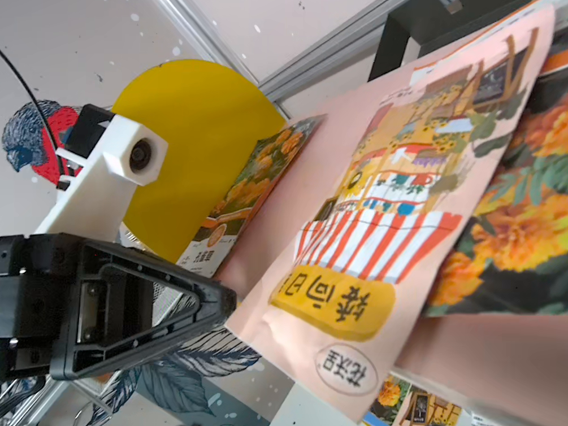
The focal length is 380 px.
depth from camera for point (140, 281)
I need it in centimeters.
22.8
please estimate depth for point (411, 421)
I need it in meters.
0.375
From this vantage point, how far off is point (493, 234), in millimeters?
117
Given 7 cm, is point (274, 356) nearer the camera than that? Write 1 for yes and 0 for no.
0
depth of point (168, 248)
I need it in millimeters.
372
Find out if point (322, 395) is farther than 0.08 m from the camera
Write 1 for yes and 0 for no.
1
